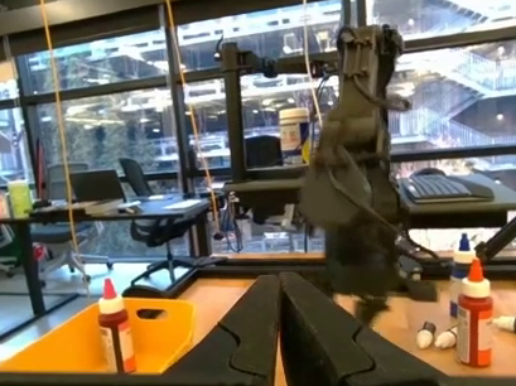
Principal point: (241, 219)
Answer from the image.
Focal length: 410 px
Question: Give me the position of the red bottle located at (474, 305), taking the gripper's closed fingertip point as the reference, in cm along the camera axes (x right, y down, z forward).
Answer: [24.0, 7.4, 32.6]

